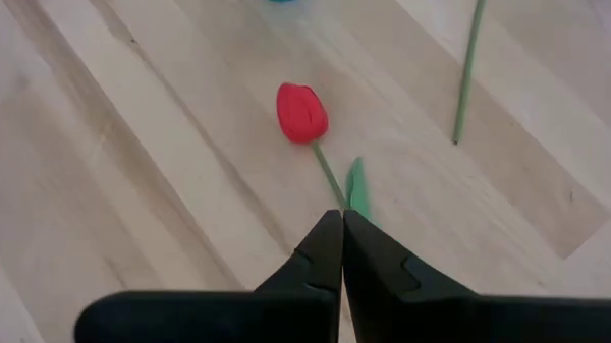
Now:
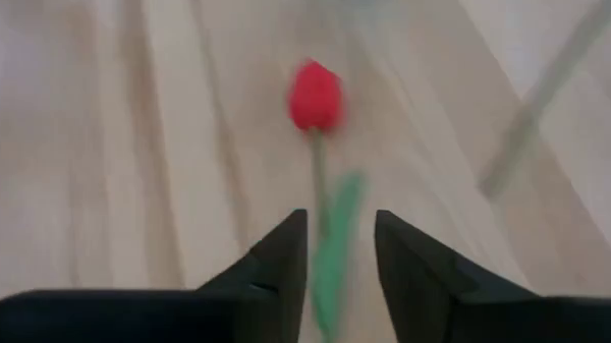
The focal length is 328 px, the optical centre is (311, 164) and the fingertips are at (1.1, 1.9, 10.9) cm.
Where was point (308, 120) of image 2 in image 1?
[305, 136]
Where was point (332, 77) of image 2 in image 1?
[310, 93]
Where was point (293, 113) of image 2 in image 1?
[289, 134]
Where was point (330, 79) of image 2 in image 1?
[309, 96]
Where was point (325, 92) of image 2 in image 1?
[310, 108]
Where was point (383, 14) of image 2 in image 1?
[322, 17]
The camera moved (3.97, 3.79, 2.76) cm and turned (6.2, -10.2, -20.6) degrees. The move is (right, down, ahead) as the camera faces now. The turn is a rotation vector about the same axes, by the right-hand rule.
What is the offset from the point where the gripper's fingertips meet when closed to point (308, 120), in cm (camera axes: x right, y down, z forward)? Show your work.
Same point in image 1: (305, 136)
Lens distortion: small
With the camera's turn undone = (305, 136) rotated by (-6.2, 10.2, 20.6) degrees = (367, 181)
Shift in y = 181 - 120 = 61 px
Pixels from centre = 181 - 164 = 17 px
Depth = (focal length * move down - pixels from centre * move ahead) / shift = (328 * 3.79 - 17 * 2.76) / 61 = (1243.12 - 46.92) / 61 = 1196.2 / 61 = 19.6 cm
Right of the camera = (x - centre x) * depth / focal length = (308 - 311) * 19.6 / 328 = -0.2 cm
Down from the camera = (y - centre y) * depth / focal length = (120 - 164) * 19.6 / 328 = -2.6 cm
From the fingertips = (right, down, depth) - fingertips = (-0.2, -2.6, 19.6) - (1.1, 1.9, 10.9) = (-1.3, -4.5, 8.7) cm
Would closing now pinch that exact spot? no
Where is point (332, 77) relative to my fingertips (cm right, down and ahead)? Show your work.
Same point in image 1: (310, 93)
Lens distortion: small
With the camera's turn undone = (310, 93) rotated by (-6.2, 10.2, 20.6) degrees = (386, 142)
Shift in y = 142 - 77 = 65 px
Pixels from centre = 142 - 164 = -22 px
Depth = (focal length * move down - pixels from centre * move ahead) / shift = (328 * 3.79 - (-22) * 2.76) / 65 = (1243.12 - (-60.72)) / 65 = 1303.84 / 65 = 20.1 cm
Right of the camera = (x - centre x) * depth / focal length = (332 - 311) * 20.1 / 328 = 1.3 cm
Down from the camera = (y - centre y) * depth / focal length = (77 - 164) * 20.1 / 328 = -5.3 cm
From the fingertips = (right, down, depth) - fingertips = (1.3, -5.3, 20.1) - (1.1, 1.9, 10.9) = (0.2, -7.2, 9.2) cm
Would closing now pinch that exact spot? no
